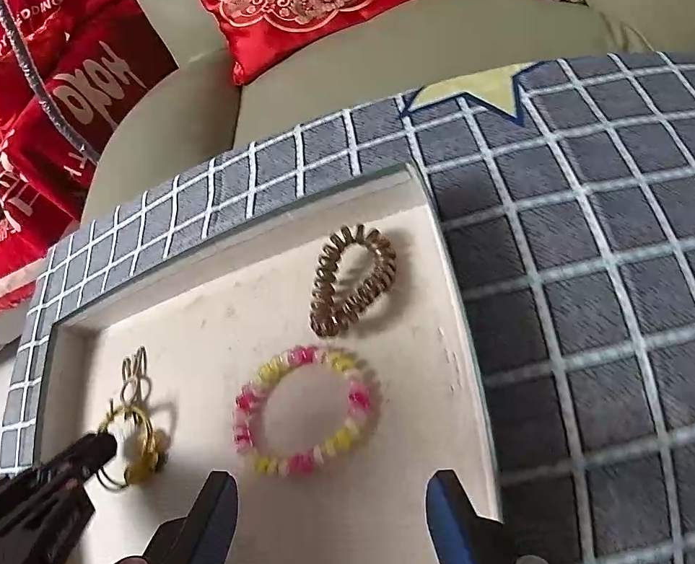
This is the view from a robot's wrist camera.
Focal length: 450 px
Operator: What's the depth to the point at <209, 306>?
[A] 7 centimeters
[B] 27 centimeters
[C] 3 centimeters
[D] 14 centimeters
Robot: B
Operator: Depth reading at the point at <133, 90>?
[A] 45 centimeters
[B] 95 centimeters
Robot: B
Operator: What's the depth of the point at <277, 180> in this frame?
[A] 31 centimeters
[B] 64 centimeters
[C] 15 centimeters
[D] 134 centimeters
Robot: A
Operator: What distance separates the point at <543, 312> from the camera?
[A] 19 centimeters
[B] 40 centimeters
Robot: A
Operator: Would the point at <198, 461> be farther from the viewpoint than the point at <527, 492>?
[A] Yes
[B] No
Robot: A
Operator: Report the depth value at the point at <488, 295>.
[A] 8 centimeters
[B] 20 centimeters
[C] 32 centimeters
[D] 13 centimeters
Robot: B
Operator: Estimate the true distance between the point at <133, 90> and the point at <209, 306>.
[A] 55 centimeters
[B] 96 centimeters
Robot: B
